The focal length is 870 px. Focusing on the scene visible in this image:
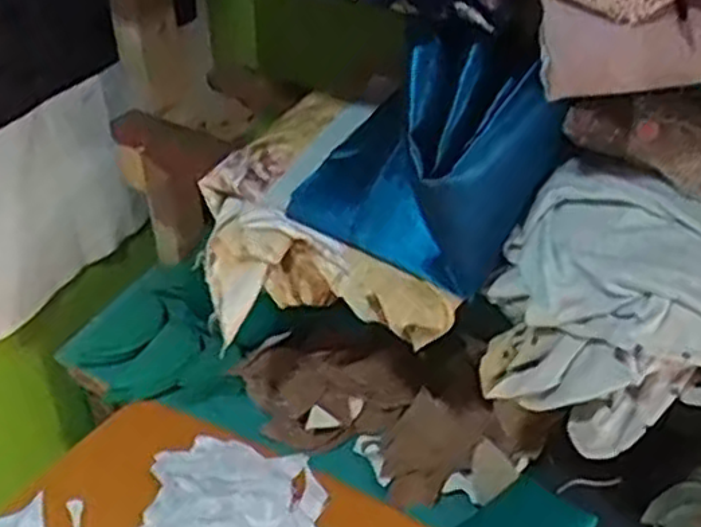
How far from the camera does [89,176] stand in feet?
3.512

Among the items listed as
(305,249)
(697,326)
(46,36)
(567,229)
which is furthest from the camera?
(46,36)

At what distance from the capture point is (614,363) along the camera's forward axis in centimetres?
63.6

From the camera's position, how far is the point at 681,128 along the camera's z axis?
0.642 meters

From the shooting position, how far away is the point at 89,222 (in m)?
1.092

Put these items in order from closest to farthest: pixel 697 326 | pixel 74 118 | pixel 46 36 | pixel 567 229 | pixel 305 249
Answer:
pixel 697 326, pixel 567 229, pixel 305 249, pixel 46 36, pixel 74 118

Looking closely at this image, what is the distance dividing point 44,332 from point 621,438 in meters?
0.745

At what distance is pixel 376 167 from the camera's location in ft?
2.401

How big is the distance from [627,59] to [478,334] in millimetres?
504

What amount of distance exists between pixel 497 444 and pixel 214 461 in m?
0.295

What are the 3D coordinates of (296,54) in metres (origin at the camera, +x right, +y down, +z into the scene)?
(-0.061, -0.237, 1.005)

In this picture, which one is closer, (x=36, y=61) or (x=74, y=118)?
(x=36, y=61)

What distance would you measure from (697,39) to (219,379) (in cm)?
61.7

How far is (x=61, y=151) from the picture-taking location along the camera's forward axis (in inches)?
40.39

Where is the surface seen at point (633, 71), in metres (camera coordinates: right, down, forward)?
(0.181, -0.122, 0.560)

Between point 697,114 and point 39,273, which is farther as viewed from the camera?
point 39,273

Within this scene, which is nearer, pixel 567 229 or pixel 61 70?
pixel 567 229

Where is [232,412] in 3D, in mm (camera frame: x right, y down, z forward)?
(-127, 161, 944)

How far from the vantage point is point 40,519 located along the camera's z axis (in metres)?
0.727

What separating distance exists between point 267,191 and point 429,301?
170mm

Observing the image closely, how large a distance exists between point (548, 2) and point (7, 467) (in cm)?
87.0

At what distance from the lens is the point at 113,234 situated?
1.141 meters

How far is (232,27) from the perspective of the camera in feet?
3.669
